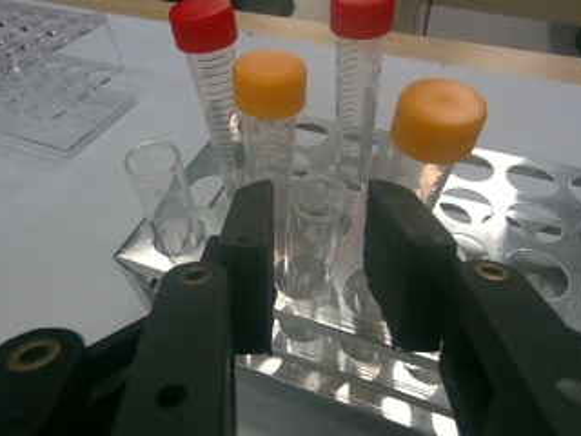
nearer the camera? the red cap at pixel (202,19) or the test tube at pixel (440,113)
the test tube

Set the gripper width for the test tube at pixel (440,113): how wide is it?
~0.8 inches

